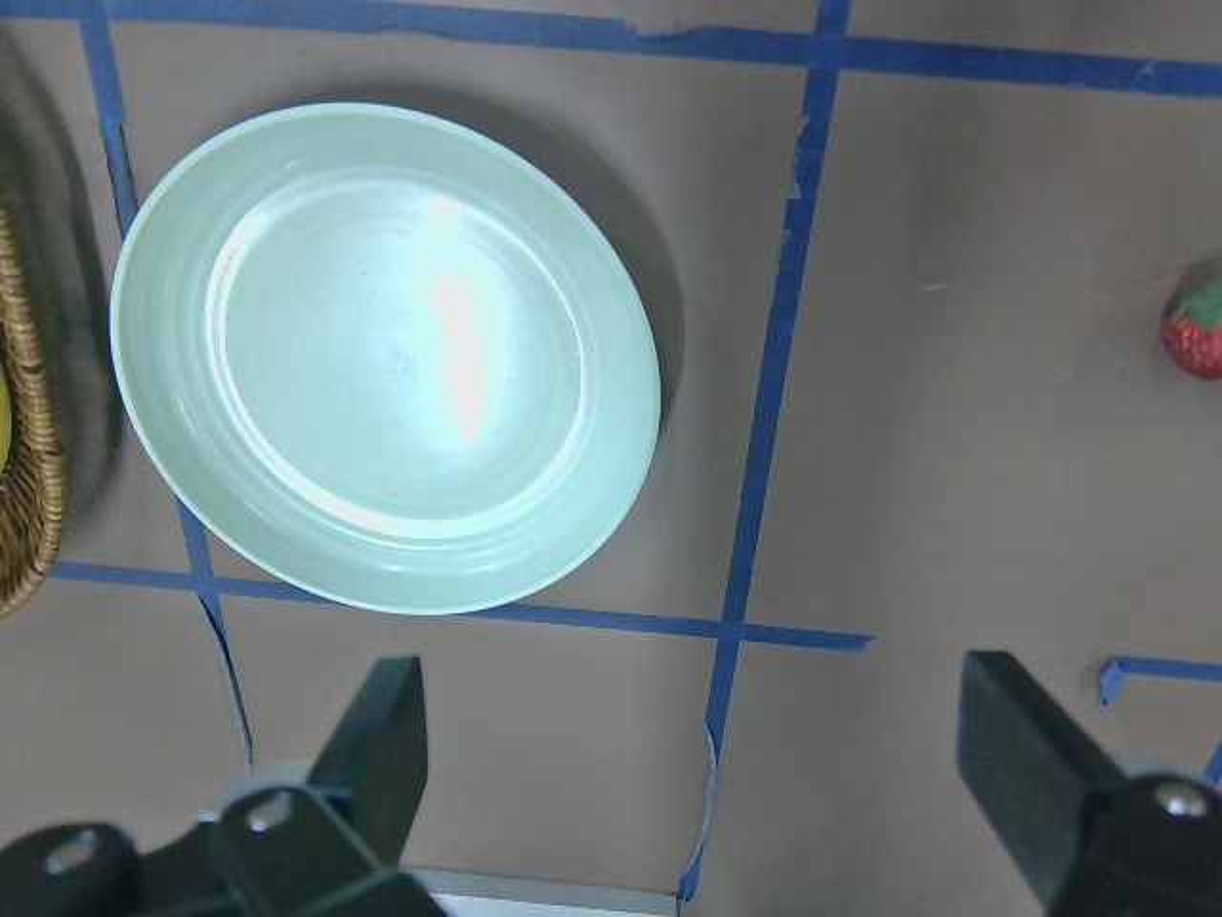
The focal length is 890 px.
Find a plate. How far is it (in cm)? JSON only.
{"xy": [384, 342], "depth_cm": 33.0}
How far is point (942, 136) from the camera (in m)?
0.288
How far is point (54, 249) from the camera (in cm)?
32.5
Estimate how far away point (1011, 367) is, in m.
0.325
